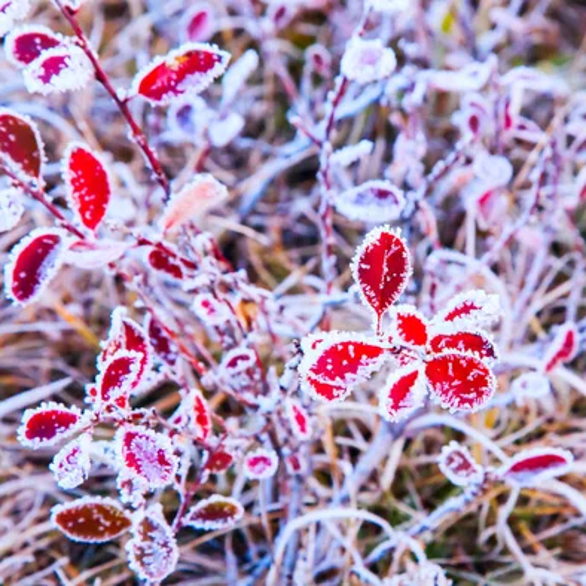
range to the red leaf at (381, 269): 30.7 cm
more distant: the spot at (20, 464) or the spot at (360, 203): the spot at (20, 464)
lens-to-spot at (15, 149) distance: 34.1 cm
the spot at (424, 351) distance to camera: 31.0 cm
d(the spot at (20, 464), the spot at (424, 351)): 19.4 cm
